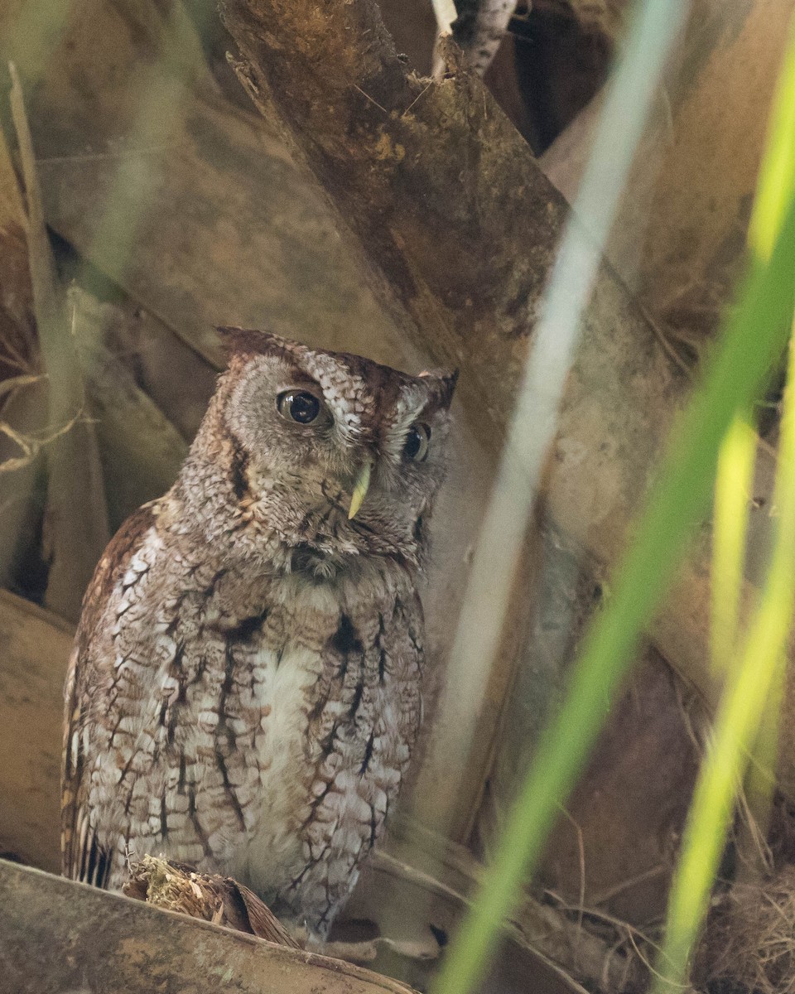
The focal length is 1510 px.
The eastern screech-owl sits 17.8 inches from the camera.
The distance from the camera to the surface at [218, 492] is 18.1 inches.
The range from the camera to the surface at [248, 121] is 19.9 inches.
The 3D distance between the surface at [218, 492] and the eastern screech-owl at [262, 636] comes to 1.8 inches.
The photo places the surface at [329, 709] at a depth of 18.0 inches.
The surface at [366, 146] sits 15.8 inches from the camera.
